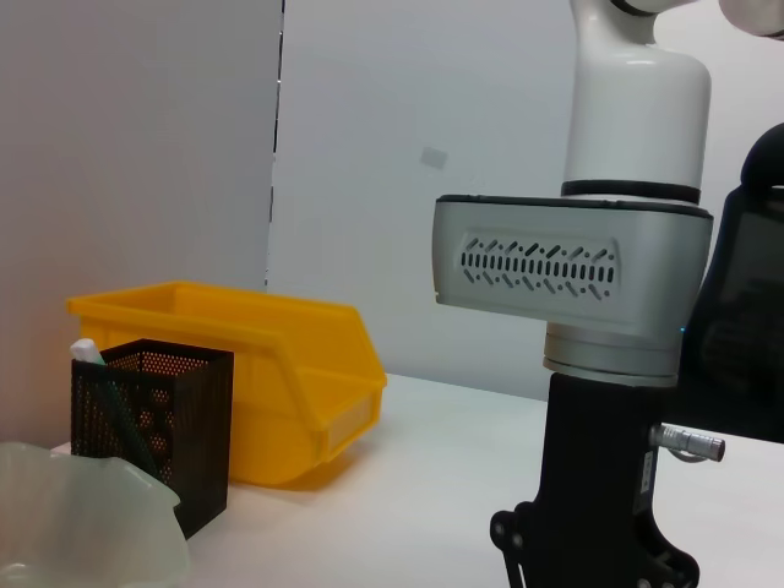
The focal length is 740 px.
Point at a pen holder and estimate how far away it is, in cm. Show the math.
Position in the image: (153, 429)
Endpoints: (70, 434), (230, 441)
Size in pixels = sqrt((230 - 70)**2 + (441 - 434)**2) = 160 px
Physical size ~ 9.7 cm
Depth = focal length * physical size / size in pixels = 740 * 9.7 / 160 = 44.9 cm
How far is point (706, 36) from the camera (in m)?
2.328
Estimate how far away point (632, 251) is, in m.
0.282
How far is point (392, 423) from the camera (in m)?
0.713
